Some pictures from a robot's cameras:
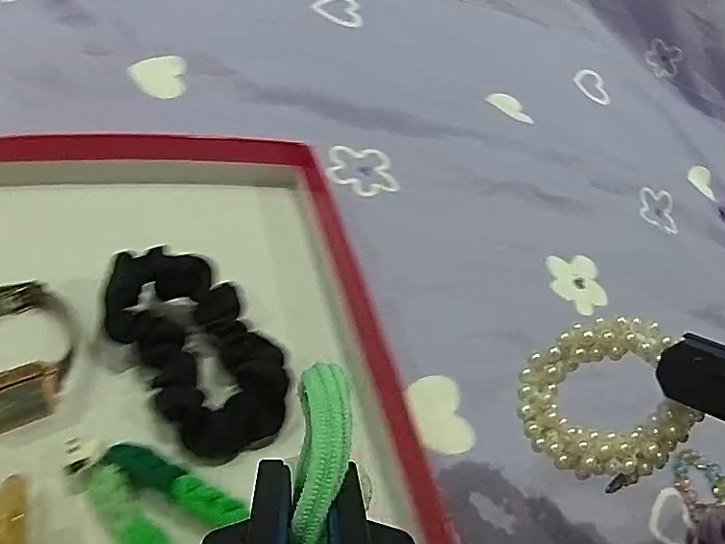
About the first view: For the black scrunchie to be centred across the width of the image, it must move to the right.
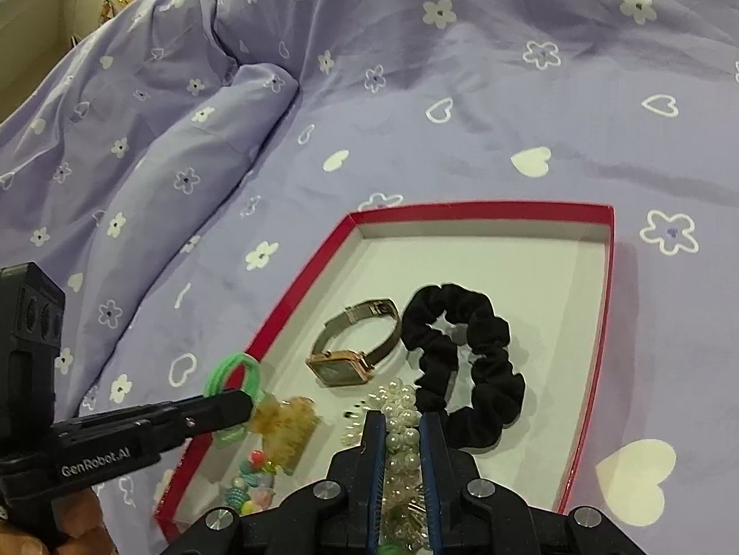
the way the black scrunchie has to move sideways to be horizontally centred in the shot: left.
